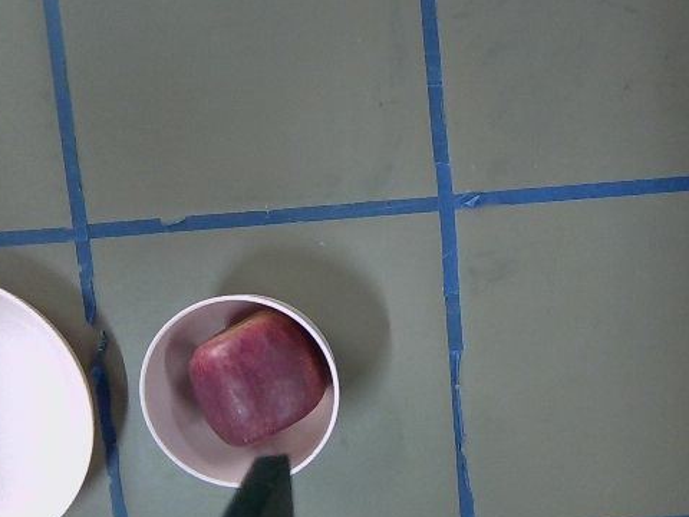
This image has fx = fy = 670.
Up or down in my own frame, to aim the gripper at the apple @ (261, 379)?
down

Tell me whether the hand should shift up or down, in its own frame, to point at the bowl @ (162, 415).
down

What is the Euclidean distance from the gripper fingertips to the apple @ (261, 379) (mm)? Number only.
254

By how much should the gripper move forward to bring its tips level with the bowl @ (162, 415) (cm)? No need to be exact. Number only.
24

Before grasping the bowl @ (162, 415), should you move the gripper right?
no

